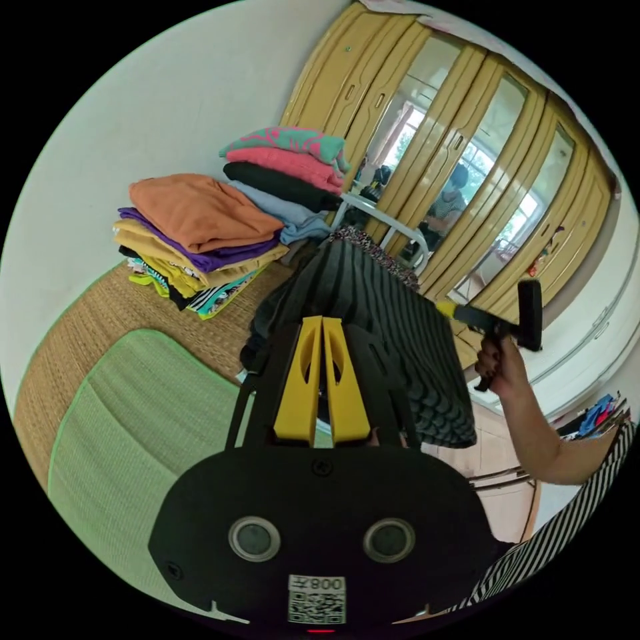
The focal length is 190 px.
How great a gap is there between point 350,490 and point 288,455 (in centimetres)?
2.2

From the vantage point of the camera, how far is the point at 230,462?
4.6 centimetres

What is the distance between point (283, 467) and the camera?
1.84 inches

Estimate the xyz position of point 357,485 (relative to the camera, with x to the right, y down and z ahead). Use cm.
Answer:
(1.0, 4.6, 4.2)

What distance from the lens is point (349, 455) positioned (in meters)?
0.050

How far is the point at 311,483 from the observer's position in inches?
1.69

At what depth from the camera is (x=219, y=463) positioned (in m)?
0.045

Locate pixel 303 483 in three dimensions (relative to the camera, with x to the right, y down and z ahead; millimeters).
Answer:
(-6, 45, 43)

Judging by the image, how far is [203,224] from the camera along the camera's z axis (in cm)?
26.8

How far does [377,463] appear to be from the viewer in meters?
0.047

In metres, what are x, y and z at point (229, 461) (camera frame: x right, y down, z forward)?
(-0.030, 0.043, 0.046)

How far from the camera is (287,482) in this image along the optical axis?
0.043 meters

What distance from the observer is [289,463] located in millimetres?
48
